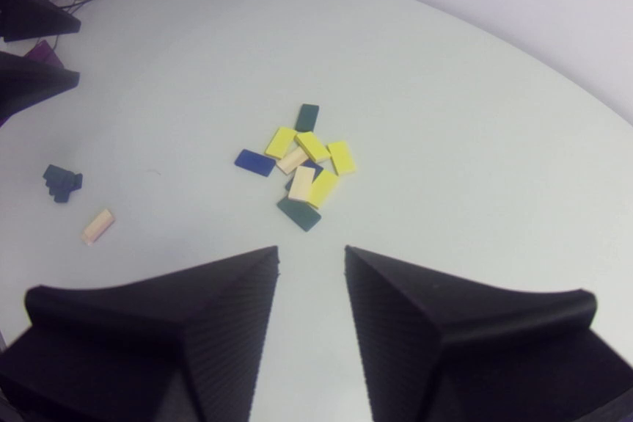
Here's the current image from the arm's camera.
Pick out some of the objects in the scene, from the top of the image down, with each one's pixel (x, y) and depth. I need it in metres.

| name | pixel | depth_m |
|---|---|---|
| dark green block | [308, 114] | 0.403 |
| yellow block | [278, 147] | 0.375 |
| yellow block | [316, 151] | 0.366 |
| yellow block | [342, 162] | 0.362 |
| beige wooden block | [290, 162] | 0.365 |
| blue block | [262, 165] | 0.363 |
| yellow block | [326, 180] | 0.349 |
| beige wooden block | [299, 190] | 0.339 |
| dark green block | [301, 213] | 0.329 |
| beige wooden block | [105, 219] | 0.320 |

